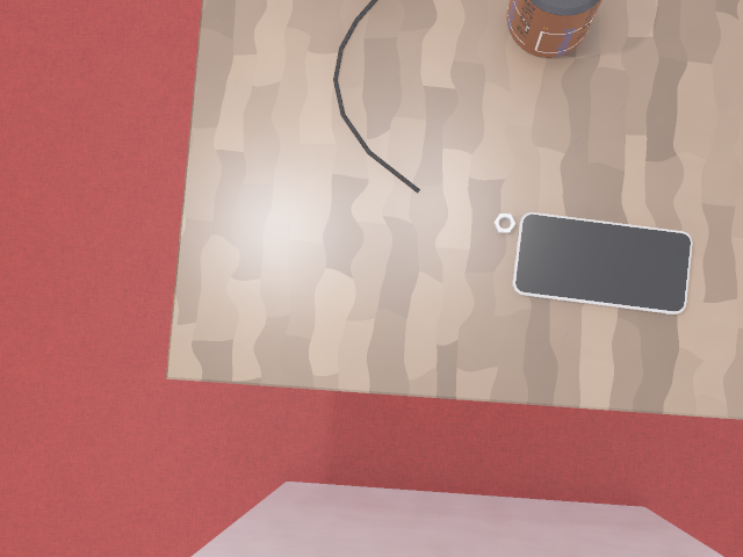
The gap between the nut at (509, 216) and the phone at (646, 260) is 0.004 meters.
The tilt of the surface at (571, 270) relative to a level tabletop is 0 degrees.
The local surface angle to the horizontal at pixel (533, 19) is 90 degrees.
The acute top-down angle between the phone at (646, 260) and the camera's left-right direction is 8 degrees.
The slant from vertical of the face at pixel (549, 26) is 0 degrees.
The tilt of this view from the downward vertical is 6 degrees.
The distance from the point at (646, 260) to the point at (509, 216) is 0.125 meters.
